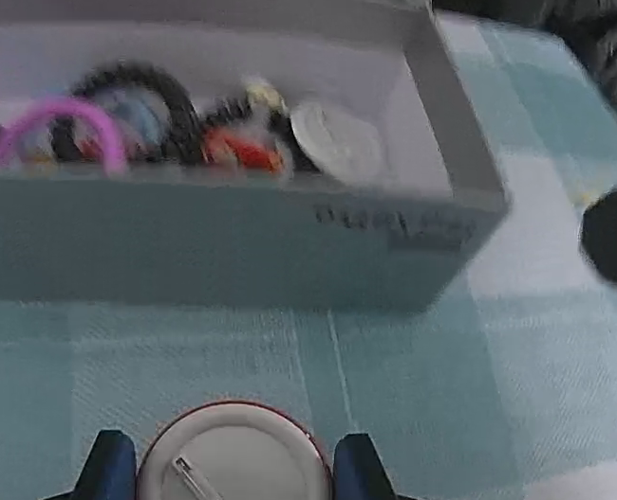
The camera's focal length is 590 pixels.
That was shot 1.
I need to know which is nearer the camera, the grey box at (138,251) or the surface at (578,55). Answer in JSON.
{"result": "grey box at (138,251)"}
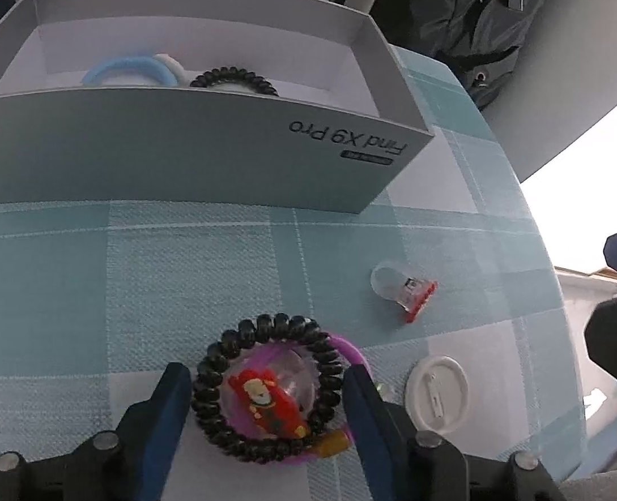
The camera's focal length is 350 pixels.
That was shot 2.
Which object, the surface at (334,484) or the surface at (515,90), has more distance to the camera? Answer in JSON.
{"result": "surface at (515,90)"}
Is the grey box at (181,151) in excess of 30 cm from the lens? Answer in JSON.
{"result": false}
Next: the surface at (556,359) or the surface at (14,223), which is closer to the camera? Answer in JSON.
{"result": "surface at (14,223)"}
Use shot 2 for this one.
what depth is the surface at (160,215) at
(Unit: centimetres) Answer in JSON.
{"result_cm": 14}
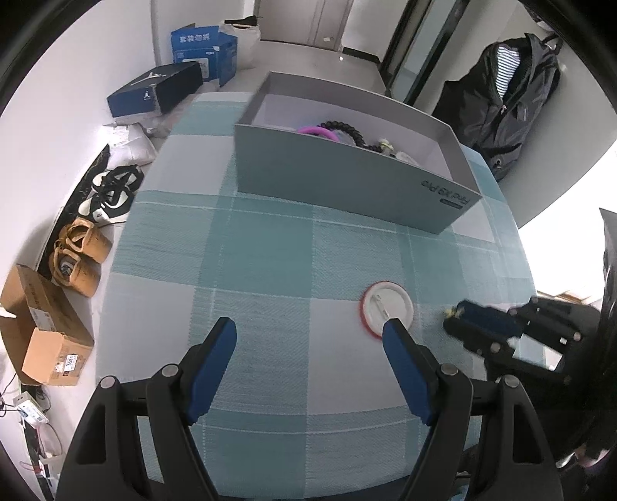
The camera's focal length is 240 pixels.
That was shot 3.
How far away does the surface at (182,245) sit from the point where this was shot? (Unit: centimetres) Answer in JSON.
{"result_cm": 15}
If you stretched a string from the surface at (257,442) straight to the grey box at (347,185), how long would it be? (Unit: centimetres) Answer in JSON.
{"result_cm": 18}
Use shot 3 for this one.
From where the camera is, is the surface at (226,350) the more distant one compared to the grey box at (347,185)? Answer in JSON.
{"result": false}
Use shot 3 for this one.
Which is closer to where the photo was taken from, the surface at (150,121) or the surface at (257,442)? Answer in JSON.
{"result": "surface at (257,442)"}
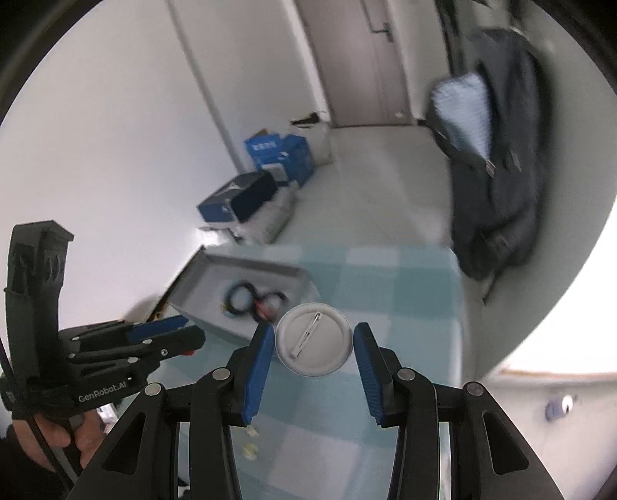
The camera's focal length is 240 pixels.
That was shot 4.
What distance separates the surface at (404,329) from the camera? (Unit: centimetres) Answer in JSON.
{"result_cm": 24}
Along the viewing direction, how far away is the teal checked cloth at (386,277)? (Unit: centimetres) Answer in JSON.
{"result_cm": 30}
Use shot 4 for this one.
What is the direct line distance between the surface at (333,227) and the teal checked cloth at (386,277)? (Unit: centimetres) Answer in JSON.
{"result_cm": 81}
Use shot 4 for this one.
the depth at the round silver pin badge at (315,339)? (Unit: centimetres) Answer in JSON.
{"result_cm": 12}
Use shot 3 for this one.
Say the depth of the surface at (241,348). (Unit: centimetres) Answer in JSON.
{"result_cm": 13}
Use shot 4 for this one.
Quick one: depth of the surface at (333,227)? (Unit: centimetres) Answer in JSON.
{"result_cm": 108}
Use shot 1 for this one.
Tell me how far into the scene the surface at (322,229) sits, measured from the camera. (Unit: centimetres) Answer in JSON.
{"result_cm": 15}
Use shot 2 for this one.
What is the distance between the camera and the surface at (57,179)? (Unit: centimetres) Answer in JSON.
{"result_cm": 11}
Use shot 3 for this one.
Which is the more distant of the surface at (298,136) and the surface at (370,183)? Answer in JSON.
{"result": "surface at (370,183)"}
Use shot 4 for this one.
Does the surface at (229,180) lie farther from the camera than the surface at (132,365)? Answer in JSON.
{"result": true}
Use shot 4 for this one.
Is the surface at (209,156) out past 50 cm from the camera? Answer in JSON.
{"result": true}
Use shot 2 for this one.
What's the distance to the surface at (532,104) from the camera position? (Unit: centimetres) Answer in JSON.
{"result_cm": 38}
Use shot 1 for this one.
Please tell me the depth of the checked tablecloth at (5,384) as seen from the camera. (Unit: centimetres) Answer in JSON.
{"result_cm": 15}
